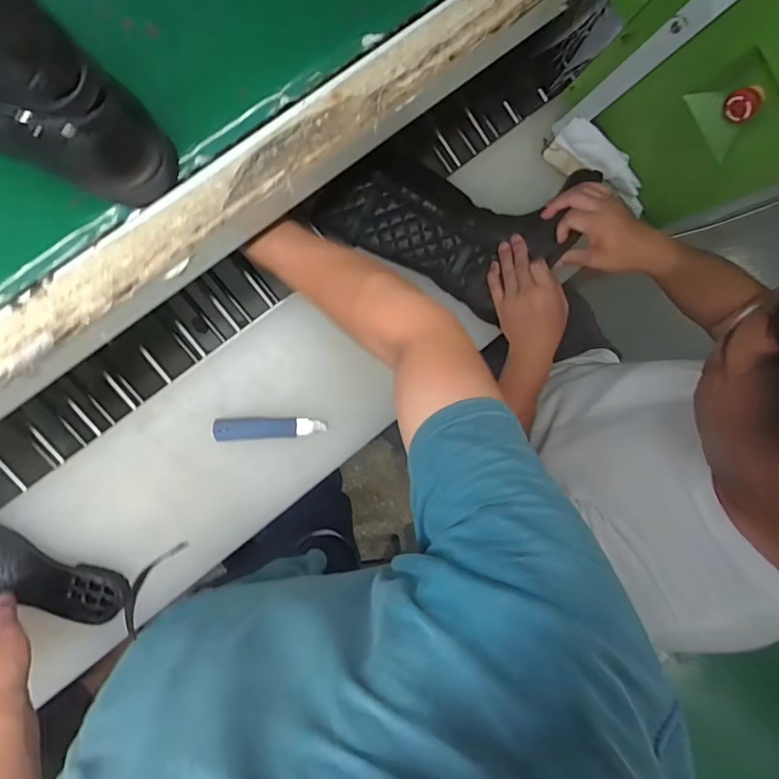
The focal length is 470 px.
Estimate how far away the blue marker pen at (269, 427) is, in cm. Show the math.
Edges: (212, 430), (326, 424)
Actual size parallel to the image plane ≈ 16.3 cm
Size in pixels = √((326 - 212)² + (430 - 424)²) = 114 px
Distance = focal length · actual size / size in pixels = 470 · 16.3 / 114 = 67.2 cm
